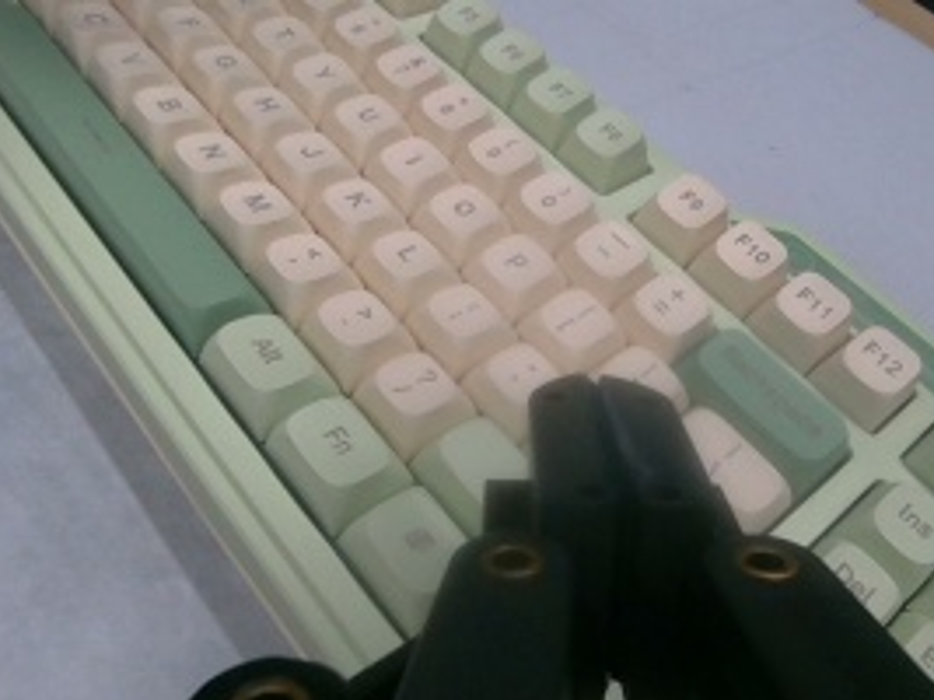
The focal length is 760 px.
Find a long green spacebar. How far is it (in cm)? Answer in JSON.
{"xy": [190, 278], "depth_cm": 14.7}
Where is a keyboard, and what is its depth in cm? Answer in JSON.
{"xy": [355, 225], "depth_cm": 16.2}
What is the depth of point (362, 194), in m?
0.168
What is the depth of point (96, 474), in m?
0.150
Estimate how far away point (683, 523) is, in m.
0.078
